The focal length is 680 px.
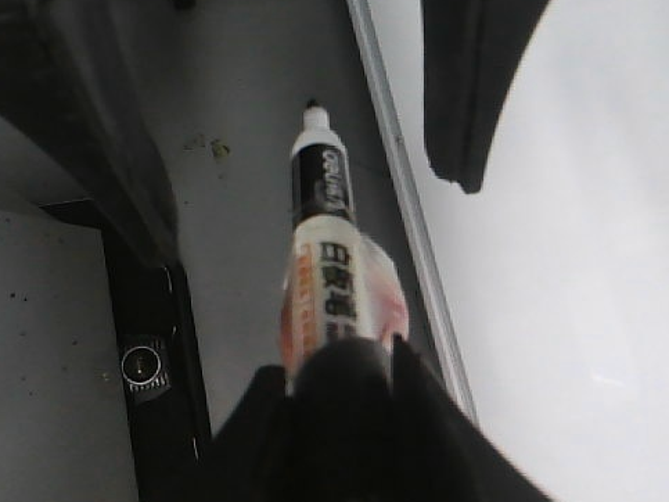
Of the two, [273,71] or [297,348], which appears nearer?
[297,348]

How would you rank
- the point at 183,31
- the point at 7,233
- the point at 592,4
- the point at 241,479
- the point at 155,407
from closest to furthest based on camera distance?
the point at 241,479, the point at 592,4, the point at 7,233, the point at 155,407, the point at 183,31

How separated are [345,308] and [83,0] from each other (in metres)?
0.074

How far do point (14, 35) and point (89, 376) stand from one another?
2.263ft

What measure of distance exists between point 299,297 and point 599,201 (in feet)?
0.813

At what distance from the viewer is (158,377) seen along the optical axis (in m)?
0.867

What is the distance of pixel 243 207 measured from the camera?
39.67 inches

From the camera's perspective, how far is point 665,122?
31.3 cm

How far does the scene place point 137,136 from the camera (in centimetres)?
14.3

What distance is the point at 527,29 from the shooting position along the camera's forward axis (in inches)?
5.21

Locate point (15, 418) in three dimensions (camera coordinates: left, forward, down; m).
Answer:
(0.260, 0.567, 0.136)

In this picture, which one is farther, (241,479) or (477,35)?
(477,35)

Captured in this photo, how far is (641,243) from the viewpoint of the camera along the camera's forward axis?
0.324 m

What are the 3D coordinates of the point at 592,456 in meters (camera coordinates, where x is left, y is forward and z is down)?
(-0.136, 0.362, 0.108)

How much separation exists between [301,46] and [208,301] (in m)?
0.418

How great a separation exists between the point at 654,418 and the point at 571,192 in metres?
0.118

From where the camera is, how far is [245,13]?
1050 mm

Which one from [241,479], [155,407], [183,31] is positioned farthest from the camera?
[183,31]

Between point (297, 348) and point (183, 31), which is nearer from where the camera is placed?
point (297, 348)

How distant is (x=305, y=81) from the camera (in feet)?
3.425

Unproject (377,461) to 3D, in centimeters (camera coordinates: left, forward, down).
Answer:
(-0.5, 8.5, 2.6)

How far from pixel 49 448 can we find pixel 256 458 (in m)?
0.593

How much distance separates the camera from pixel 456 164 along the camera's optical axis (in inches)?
6.10
